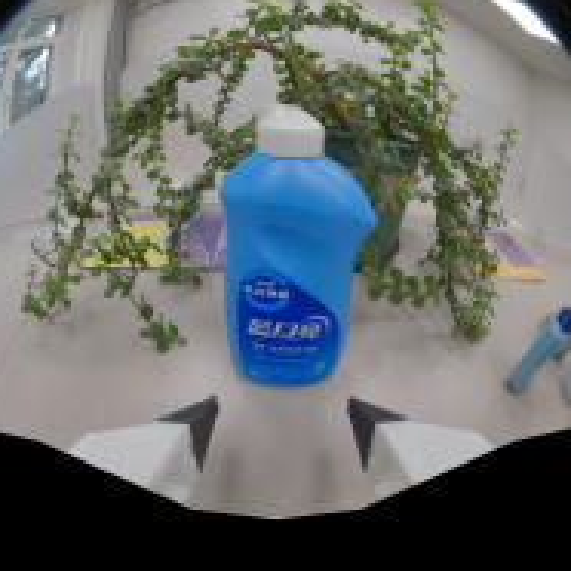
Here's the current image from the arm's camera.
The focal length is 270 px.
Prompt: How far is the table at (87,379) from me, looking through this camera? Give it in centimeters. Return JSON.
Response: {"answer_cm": 18.7}

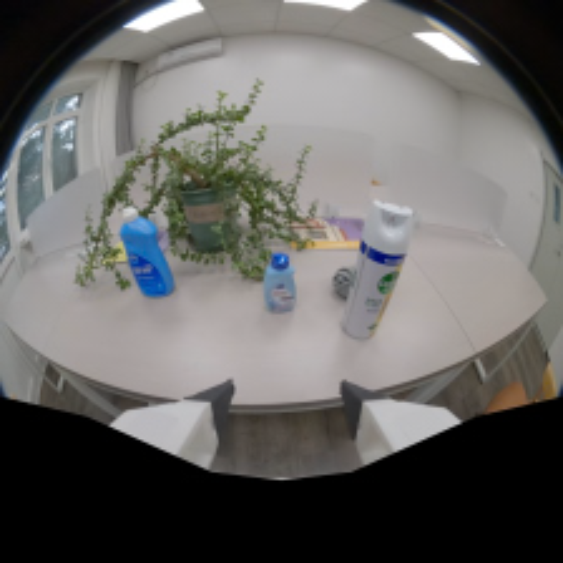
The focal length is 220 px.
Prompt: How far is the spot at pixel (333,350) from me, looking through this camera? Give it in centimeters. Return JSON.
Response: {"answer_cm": 32.3}

